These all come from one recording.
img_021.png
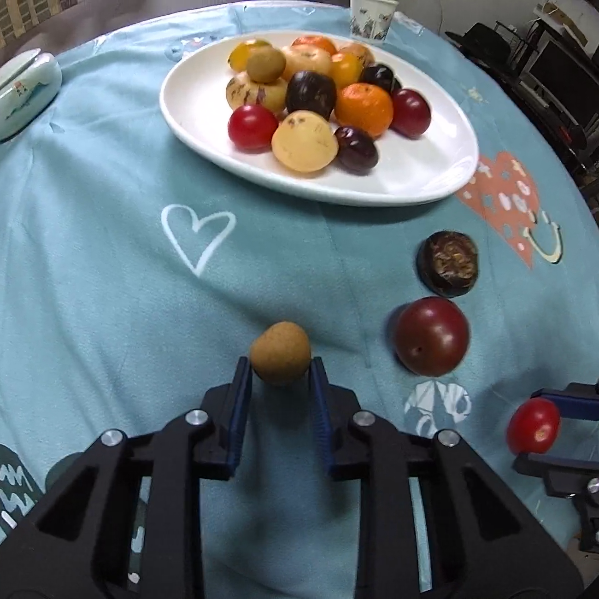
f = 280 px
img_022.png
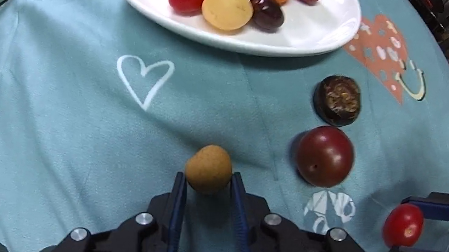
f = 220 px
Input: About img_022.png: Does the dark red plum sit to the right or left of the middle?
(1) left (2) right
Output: (2)
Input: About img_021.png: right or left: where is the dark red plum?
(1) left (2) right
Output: (2)
